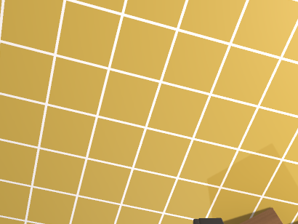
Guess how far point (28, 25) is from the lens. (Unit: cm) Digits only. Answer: 17.8
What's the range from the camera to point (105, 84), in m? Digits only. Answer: 0.198
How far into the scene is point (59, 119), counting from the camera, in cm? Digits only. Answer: 20.6
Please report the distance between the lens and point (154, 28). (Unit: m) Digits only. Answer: 0.185
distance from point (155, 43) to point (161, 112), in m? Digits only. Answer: 0.049
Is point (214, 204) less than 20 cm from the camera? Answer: No.
